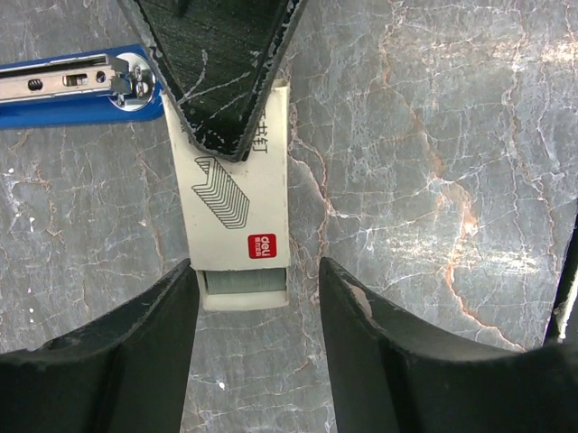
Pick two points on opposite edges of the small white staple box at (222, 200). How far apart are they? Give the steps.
True span ~ 3.0 cm
Edges: (183, 206), (287, 192)
Apparent span = sqrt((287 - 183)**2 + (206 - 192)**2) = 105 px
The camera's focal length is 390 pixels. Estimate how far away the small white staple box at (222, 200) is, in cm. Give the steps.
Distance from the camera = focal length * true span / apparent span = 390 * 3.0 / 105 = 11.1 cm
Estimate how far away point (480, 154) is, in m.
0.18
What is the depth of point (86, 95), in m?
0.18
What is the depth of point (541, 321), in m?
0.18
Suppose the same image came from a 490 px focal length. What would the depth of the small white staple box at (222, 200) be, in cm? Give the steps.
Distance from the camera = focal length * true span / apparent span = 490 * 3.0 / 105 = 14.0 cm
